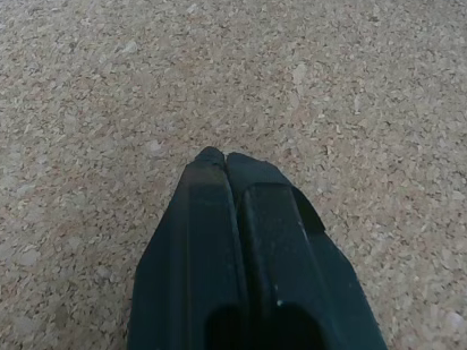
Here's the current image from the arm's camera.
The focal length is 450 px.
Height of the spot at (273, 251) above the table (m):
0.034
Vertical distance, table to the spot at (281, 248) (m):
0.034
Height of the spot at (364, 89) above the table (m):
0.000
